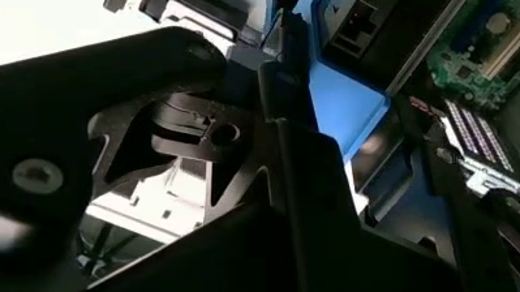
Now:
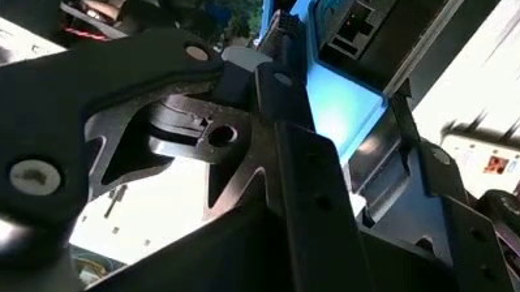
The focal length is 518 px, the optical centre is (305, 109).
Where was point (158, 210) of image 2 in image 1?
hidden
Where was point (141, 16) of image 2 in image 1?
hidden
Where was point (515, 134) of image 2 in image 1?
out of view
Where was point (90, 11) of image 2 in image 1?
hidden
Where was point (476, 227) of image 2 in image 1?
on the gripper
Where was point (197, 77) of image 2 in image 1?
on the gripper
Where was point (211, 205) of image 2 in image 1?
on the gripper
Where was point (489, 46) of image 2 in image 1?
out of view
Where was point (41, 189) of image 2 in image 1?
on the gripper
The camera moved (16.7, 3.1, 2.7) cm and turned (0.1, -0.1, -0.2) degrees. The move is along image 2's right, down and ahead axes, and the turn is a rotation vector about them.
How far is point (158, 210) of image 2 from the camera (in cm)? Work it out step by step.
Same point in image 1: hidden, so can't triangulate
Estimated depth ≈ 59.7 cm
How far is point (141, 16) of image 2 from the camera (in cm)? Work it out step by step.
Same point in image 1: hidden, so can't triangulate
Estimated depth ≈ 35.4 cm
